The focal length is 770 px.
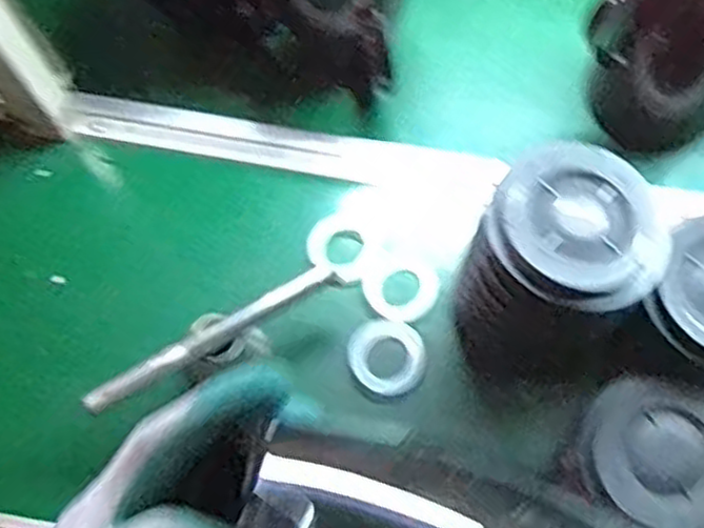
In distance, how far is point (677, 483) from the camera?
1.728 feet

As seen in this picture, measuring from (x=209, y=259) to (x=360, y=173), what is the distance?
0.17 m

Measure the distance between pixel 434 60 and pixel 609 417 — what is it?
0.43m

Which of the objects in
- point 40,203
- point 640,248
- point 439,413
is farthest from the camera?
point 40,203

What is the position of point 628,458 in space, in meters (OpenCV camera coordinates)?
(0.198, 0.139, 0.530)

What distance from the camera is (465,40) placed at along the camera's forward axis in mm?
802

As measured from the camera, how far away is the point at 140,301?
784mm

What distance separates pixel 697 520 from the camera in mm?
512

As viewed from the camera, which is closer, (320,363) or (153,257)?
(320,363)

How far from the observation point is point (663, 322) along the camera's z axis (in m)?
0.54

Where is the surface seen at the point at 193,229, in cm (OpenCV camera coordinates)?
(-15.1, -3.3, 77.1)

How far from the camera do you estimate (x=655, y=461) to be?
1.737 ft

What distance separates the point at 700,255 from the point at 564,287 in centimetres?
12.9

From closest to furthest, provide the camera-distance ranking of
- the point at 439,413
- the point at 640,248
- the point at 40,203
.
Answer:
the point at 640,248, the point at 439,413, the point at 40,203

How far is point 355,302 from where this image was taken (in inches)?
25.50

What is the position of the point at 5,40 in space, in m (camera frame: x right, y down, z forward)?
(-0.273, -0.178, 0.652)

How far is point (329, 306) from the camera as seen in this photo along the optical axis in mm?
648

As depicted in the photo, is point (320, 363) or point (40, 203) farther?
point (40, 203)

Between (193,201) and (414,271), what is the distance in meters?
0.24

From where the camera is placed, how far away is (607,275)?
0.49 meters

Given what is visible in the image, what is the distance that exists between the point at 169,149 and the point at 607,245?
0.43 metres

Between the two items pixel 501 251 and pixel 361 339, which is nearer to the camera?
pixel 501 251

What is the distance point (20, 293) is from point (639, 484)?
0.57 meters
